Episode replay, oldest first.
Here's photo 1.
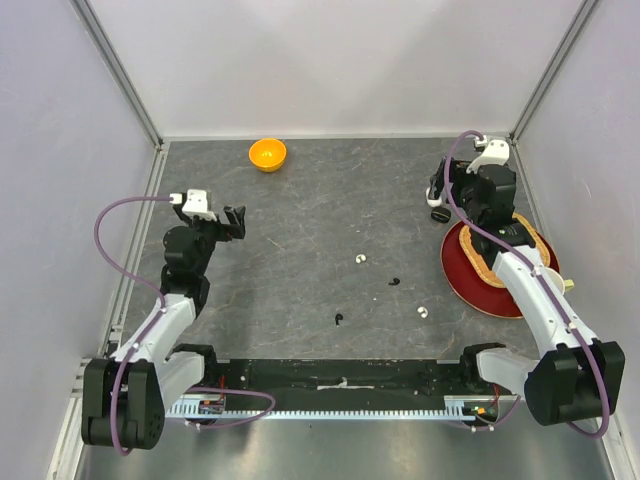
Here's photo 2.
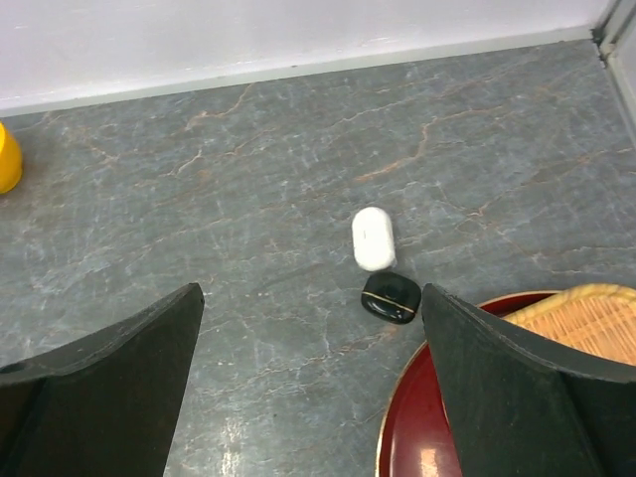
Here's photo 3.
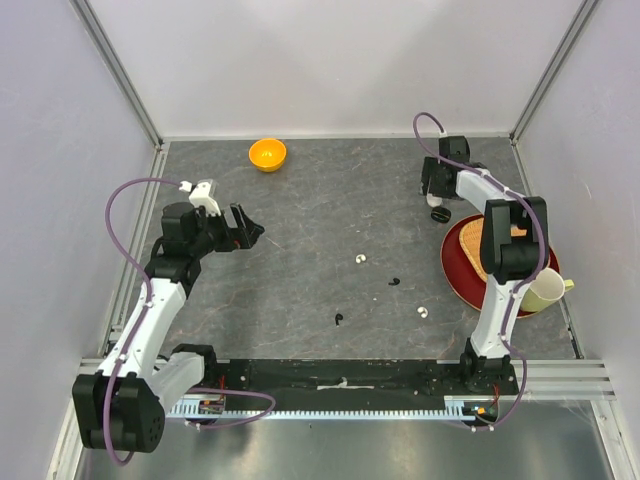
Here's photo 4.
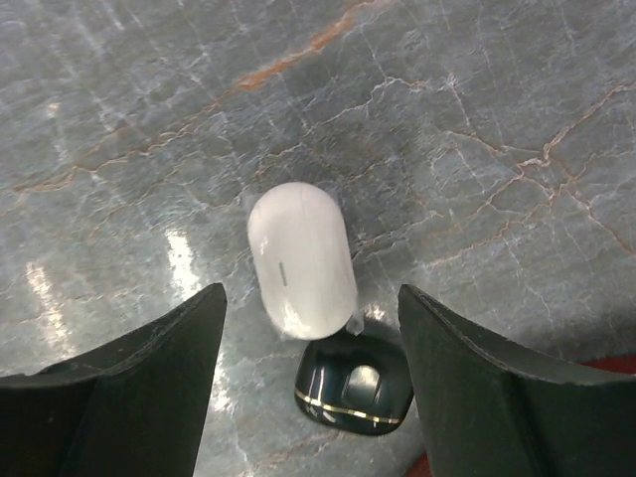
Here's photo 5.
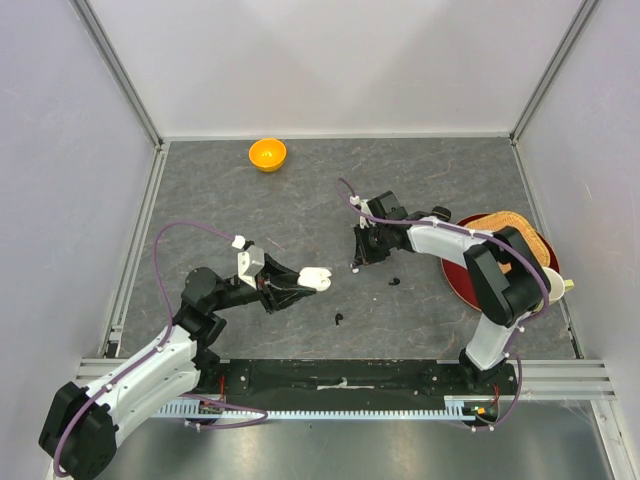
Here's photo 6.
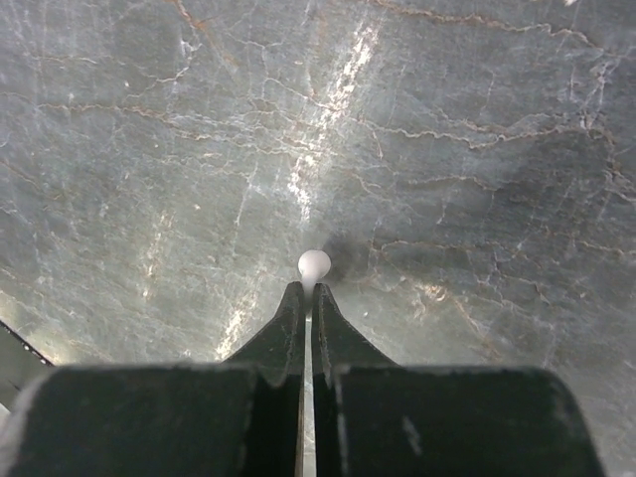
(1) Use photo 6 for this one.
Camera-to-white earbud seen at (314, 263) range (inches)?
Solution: around 6.1 inches
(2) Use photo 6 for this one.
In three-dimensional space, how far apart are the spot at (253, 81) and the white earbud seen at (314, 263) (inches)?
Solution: around 2.9 inches
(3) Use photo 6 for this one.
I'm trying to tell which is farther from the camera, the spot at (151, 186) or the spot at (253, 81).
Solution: the spot at (151, 186)
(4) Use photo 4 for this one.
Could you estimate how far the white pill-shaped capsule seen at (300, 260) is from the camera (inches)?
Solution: around 6.0 inches
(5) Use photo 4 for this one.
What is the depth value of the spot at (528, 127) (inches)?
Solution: around 6.6 inches
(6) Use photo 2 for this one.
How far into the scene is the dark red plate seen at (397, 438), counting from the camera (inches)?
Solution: around 12.6 inches
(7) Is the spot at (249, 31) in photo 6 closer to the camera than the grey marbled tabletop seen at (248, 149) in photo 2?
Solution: yes
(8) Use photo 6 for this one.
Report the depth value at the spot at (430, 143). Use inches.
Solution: around 5.2 inches
